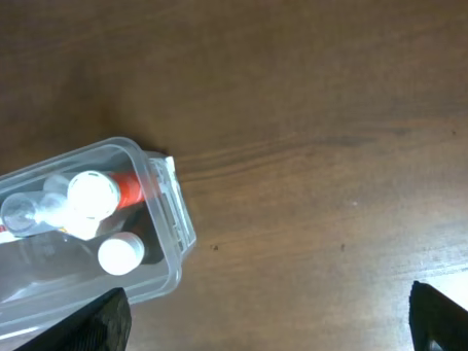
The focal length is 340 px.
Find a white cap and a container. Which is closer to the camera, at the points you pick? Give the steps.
White cap: pixel (120, 253), depth ≈ 25.3 cm
Container: pixel (10, 286), depth ≈ 39.5 cm
Compare the depths: 25.3 < 39.5
Closer: white cap
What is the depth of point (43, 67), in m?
0.37
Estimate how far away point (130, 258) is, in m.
0.25
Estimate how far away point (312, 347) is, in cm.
36.5
